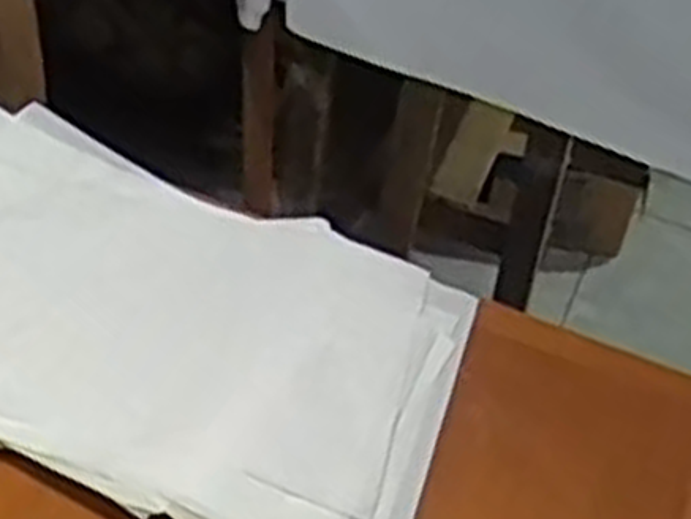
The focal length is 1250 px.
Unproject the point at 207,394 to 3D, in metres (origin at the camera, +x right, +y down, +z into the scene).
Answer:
(-0.082, 0.080, 0.744)

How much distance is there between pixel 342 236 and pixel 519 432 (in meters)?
0.18

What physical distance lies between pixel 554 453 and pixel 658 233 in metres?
1.29

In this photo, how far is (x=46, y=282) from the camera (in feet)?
2.57

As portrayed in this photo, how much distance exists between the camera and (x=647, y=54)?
0.98 metres

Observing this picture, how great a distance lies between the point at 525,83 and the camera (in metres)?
1.12

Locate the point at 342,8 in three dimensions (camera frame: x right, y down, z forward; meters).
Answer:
(-0.003, -0.227, 1.127)

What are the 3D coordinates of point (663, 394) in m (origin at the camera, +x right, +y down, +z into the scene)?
(0.200, 0.085, 0.807)

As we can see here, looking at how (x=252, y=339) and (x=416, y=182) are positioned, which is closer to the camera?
(x=252, y=339)

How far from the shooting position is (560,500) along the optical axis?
74.8cm

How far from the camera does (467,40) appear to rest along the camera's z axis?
1.12 meters

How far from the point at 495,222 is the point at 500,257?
65 mm

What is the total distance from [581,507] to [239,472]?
20.3 centimetres

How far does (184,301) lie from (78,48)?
1.19m

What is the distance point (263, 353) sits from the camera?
2.569 feet

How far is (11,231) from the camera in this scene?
2.680 ft

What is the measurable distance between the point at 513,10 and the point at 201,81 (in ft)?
3.17

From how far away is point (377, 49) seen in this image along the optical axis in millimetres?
1114

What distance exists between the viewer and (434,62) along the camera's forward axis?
1.13 meters
